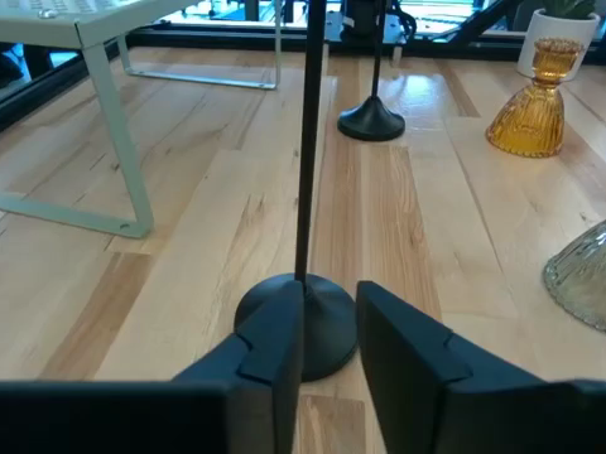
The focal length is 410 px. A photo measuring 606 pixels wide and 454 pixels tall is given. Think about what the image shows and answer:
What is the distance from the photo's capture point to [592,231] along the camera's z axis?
0.24m

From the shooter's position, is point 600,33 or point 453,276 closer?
point 453,276

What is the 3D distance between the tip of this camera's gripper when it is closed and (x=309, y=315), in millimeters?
110

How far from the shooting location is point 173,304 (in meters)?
0.24

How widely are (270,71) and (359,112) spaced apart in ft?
0.70

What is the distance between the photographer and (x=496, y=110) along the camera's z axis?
1.586 ft

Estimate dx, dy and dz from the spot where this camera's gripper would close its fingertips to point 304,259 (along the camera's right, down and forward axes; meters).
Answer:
(-0.007, -0.005, 0.086)

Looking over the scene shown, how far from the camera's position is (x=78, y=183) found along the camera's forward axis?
34.3 centimetres

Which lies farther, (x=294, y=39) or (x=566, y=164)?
(x=294, y=39)

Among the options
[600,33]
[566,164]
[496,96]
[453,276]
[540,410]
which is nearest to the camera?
[540,410]

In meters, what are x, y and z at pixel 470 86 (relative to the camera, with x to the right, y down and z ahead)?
(0.221, -0.186, 0.545)

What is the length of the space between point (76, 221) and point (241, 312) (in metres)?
0.16

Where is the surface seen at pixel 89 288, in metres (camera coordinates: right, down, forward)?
(-0.133, 0.038, 0.250)

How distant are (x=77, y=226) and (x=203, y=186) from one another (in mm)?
101

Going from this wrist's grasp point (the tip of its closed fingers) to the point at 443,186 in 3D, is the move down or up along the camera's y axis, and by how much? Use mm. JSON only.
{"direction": "up", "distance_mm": 55}

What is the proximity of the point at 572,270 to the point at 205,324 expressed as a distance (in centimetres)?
21.8

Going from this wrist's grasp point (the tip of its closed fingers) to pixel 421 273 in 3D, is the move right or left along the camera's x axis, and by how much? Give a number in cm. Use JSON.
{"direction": "right", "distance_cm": 6.8}

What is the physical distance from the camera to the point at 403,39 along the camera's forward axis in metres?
0.63

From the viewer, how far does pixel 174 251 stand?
27.8cm

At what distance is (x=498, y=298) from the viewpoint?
0.25 metres

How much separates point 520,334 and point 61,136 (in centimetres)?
44.1

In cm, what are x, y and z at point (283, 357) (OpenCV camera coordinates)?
(-0.3, 2.1, 6.6)

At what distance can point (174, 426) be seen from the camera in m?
0.04

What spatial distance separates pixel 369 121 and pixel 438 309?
23.4 centimetres

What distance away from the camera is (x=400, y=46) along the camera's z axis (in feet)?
2.04

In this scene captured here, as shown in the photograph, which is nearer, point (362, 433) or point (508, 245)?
point (362, 433)

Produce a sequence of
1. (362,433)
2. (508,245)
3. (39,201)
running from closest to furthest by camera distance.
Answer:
(362,433), (508,245), (39,201)
